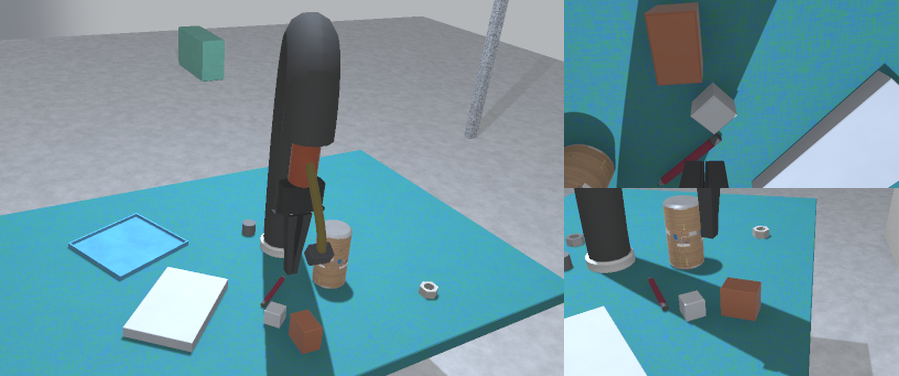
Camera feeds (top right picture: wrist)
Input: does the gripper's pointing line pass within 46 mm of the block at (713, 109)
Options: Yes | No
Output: Yes
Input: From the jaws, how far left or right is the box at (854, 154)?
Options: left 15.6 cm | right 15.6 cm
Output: right 15.6 cm
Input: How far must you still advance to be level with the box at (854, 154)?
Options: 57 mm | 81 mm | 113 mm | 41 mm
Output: 113 mm
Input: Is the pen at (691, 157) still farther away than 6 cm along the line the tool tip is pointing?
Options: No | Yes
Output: Yes
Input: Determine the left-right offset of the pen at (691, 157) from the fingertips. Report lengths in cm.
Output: Left 2.0 cm
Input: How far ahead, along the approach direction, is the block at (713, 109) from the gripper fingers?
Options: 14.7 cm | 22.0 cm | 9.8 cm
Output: 9.8 cm
